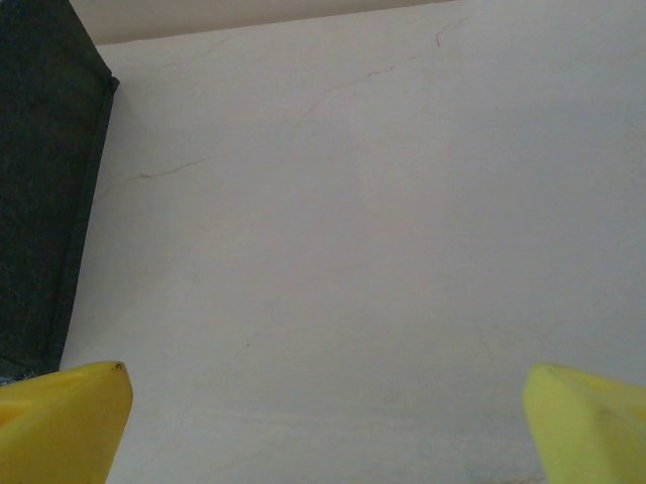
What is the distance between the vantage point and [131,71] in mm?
392

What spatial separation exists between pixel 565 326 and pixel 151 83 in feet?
1.24

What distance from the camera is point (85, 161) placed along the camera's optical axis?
0.952 ft

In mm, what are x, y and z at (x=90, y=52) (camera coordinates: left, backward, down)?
(196, -334, -161)

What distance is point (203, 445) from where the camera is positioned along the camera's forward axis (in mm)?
159

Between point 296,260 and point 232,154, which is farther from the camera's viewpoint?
point 232,154

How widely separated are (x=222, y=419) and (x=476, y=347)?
0.361 feet

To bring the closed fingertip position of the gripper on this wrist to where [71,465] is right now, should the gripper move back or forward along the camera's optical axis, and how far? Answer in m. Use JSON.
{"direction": "back", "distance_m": 0.019}

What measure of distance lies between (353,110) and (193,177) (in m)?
0.12

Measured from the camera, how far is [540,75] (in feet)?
0.89

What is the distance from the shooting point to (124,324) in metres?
0.20

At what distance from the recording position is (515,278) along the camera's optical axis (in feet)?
0.59

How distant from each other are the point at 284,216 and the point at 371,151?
2.83 inches

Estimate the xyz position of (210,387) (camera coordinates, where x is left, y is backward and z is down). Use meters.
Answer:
(0.049, -0.174, 0.064)

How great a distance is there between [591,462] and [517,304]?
10.8 cm

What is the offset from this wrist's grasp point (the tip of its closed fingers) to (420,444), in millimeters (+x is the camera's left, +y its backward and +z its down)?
(-35, -52, 41)

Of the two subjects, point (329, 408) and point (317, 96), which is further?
point (317, 96)

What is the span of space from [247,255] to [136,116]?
0.658 ft

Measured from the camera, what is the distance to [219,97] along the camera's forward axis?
12.95 inches

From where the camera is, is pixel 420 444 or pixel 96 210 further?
pixel 96 210

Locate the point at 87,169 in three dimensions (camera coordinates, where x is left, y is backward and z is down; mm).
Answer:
(172, -289, -53)

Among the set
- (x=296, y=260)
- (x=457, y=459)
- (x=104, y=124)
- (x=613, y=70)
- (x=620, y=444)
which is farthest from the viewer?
(x=104, y=124)

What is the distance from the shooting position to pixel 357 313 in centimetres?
18.4

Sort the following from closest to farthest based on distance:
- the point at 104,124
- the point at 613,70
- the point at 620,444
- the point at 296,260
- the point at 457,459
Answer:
the point at 620,444
the point at 457,459
the point at 296,260
the point at 613,70
the point at 104,124

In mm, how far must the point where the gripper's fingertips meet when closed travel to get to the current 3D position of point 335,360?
80

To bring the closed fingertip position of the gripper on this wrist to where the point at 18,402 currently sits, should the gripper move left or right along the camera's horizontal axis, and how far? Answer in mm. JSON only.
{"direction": "left", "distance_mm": 56}

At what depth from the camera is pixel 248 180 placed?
0.26 metres
